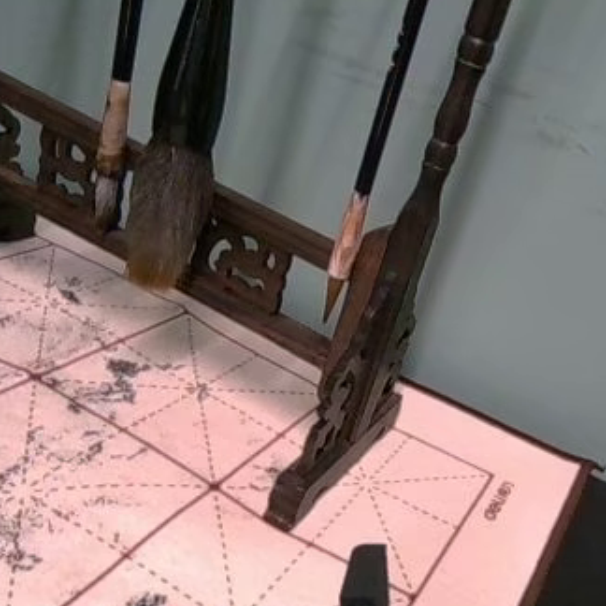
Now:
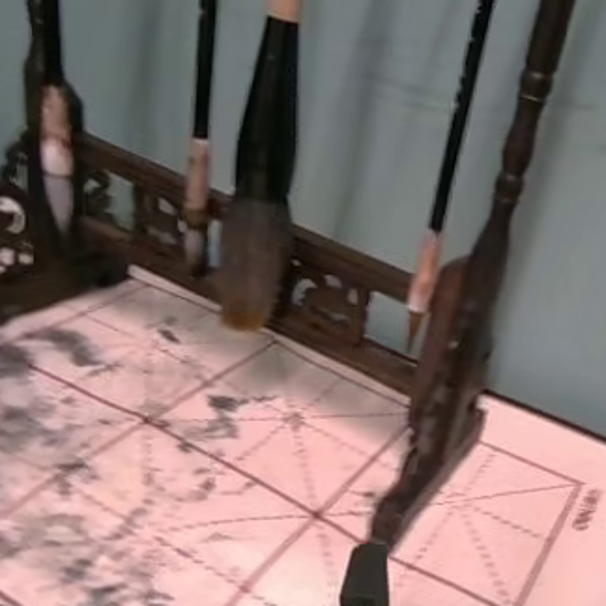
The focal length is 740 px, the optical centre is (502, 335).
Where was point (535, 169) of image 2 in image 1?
[468, 149]
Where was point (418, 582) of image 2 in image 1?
[317, 560]
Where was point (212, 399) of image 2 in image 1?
[110, 362]
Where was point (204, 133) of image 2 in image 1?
[125, 76]
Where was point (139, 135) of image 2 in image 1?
[58, 84]
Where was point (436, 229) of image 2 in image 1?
[363, 192]
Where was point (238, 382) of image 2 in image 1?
[141, 348]
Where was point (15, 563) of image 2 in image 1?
out of view
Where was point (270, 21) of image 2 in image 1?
out of view
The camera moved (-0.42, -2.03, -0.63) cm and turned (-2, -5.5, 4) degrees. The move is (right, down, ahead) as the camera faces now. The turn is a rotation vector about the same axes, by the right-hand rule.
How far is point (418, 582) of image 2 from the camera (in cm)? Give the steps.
Match in image 1: (317, 560)
Lens distortion: small
Without the rotation = (317, 560) rotated by (2, 5.5, -4) degrees = (407, 538)
Parallax in y = 538 - 582 = -44 px
Pixels from centre = 538 - 335 = 203 px
Depth = (focal length · move down - pixels from centre · move ahead) / parallax = (740 · (-2.03) - 203 · (-0.63)) / (-44) = (-1502.2 - (-127.89)) / (-44) = -1374.31 / (-44) = 31.2 cm
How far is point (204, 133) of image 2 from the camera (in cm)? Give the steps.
Match in image 1: (125, 76)
Lens distortion: small
Without the rotation = (125, 76) rotated by (2, 5.5, -4) degrees = (190, 83)
Parallax in y = 83 - 133 = -50 px
Pixels from centre = 83 - 335 = -252 px
Depth = (focal length · move down - pixels from centre · move ahead) / parallax = (740 · (-2.03) - (-252) · (-0.63)) / (-50) = (-1502.2 - 158.76) / (-50) = -1660.96 / (-50) = 33.2 cm
